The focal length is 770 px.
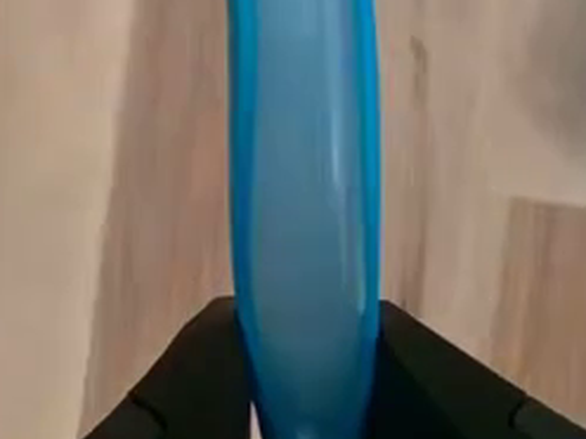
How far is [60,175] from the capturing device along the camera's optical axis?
0.202 metres

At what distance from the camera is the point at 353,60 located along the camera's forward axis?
0.088 m

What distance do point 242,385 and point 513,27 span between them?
0.449ft

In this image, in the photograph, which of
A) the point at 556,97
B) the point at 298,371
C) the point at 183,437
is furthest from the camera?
the point at 556,97

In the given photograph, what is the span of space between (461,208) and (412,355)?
0.349 feet

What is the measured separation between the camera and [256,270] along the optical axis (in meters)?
0.089

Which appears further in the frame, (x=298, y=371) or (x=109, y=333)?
(x=109, y=333)

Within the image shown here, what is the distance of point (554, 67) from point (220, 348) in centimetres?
13.0

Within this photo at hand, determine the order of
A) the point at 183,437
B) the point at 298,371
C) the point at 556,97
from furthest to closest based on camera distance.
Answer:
the point at 556,97 > the point at 298,371 > the point at 183,437

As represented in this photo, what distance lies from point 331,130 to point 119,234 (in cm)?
12.4

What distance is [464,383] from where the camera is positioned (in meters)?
0.080

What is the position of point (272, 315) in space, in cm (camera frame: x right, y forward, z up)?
(-0.2, 8.8, -1.1)

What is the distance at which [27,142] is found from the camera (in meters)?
0.203

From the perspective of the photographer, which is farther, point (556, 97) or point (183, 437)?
point (556, 97)

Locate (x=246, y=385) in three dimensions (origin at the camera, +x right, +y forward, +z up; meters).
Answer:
(-0.005, 0.082, -0.018)

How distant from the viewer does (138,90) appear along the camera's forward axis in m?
0.199

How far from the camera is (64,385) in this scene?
0.663 ft

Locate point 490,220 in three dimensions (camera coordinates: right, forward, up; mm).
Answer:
(47, 187, 0)

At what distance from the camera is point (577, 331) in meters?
0.187

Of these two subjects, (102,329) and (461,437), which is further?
(102,329)

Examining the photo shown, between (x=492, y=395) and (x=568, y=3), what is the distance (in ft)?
0.444

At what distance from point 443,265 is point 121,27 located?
4.05 inches

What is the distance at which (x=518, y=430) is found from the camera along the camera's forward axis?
7.0cm
